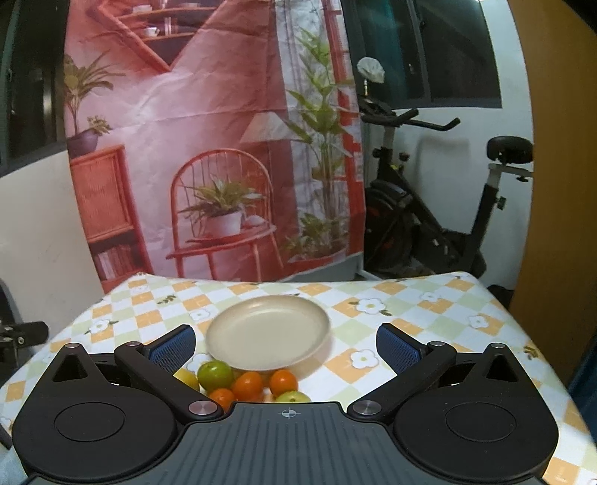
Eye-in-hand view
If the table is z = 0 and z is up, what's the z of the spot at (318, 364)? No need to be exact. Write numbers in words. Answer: zero millimetres
